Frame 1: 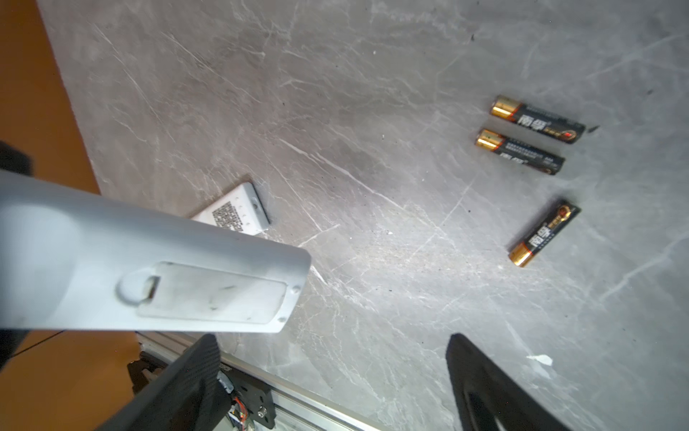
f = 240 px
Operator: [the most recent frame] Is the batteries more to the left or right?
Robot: Right
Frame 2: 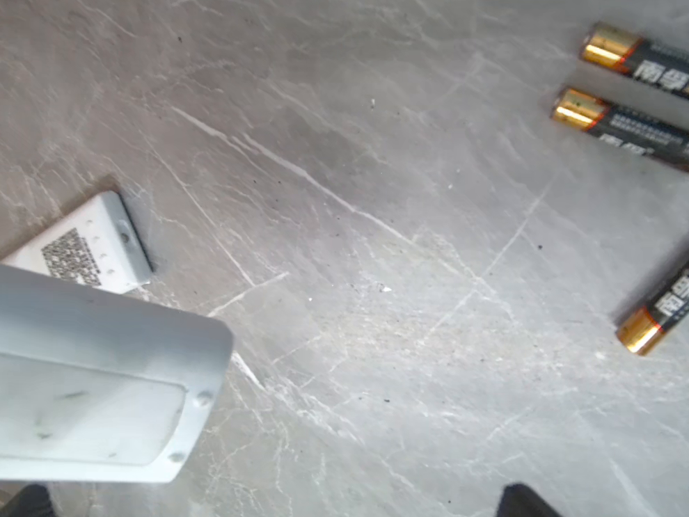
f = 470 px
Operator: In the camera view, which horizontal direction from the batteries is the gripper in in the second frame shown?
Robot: Left
